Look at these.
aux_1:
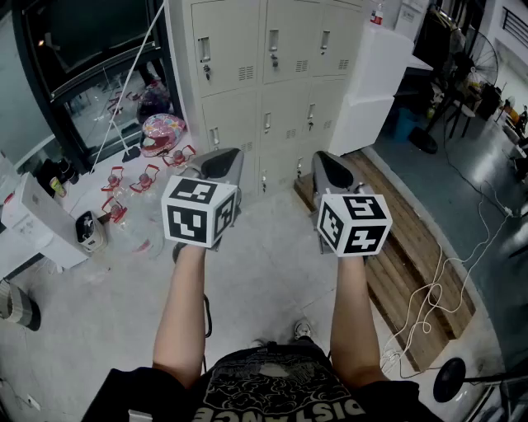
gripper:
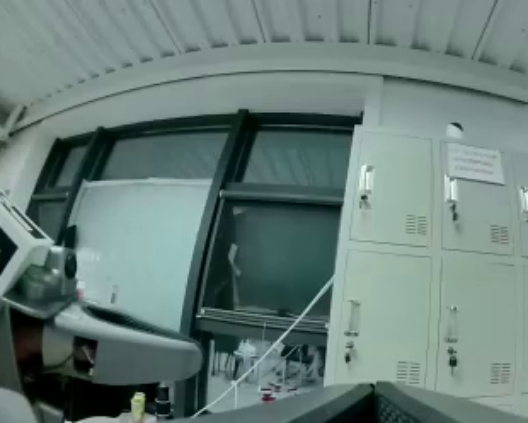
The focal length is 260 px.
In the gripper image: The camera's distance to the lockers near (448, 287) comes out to 0.57 metres.
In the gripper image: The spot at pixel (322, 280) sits 1.46 metres from the camera.
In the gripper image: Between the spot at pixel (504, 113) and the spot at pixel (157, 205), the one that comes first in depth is the spot at pixel (504, 113).
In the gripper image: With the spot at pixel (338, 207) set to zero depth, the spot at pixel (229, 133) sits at 0.45 metres.
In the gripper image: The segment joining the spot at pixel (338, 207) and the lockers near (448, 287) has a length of 1.04 metres.
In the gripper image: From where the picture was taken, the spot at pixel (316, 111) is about 1.91 metres away.
